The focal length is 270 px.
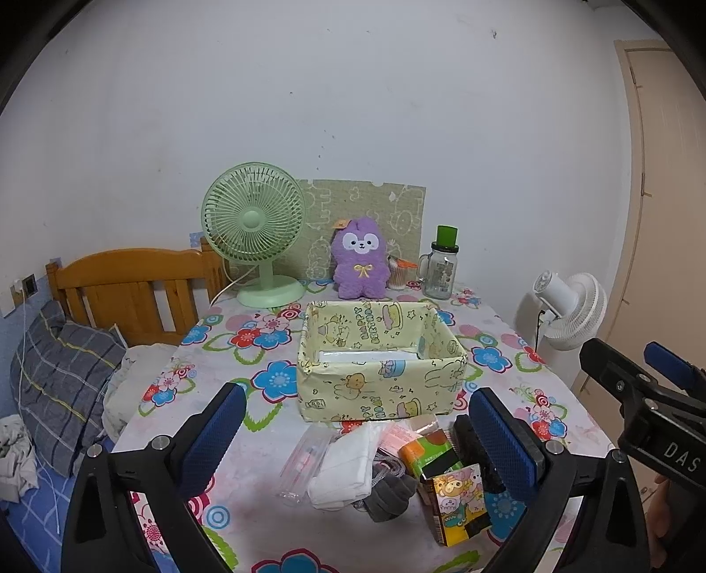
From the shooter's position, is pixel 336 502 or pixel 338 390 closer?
pixel 336 502

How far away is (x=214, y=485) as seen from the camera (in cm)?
20.5

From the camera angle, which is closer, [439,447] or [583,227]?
[439,447]

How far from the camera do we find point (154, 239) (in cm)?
68.3

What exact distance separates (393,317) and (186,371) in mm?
353

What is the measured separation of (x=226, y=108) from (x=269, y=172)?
1.155 feet

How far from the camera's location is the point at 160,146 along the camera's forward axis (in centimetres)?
58.4

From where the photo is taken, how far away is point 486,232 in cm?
78.4

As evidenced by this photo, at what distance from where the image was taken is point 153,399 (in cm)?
30.3

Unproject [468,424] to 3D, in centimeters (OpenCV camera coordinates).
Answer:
(13.5, 15.8, 26.8)

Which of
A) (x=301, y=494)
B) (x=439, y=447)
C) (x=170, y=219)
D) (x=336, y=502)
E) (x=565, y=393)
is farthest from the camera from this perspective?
(x=170, y=219)

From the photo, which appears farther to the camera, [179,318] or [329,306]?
[179,318]

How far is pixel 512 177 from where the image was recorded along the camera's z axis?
720mm

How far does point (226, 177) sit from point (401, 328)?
1.409ft

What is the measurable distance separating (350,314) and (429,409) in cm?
18.5

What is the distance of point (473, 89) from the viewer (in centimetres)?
60.7

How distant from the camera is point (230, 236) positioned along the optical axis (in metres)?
0.50

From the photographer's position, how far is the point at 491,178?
72.0cm

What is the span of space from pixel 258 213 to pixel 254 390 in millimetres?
325

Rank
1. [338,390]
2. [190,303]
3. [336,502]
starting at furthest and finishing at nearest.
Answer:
[190,303] → [338,390] → [336,502]

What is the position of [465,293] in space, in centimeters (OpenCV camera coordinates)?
(32.4, 1.7, 74.2)

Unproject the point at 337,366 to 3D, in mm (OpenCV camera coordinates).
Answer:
(-16, 82, 271)

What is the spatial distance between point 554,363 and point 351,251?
46.54 inches
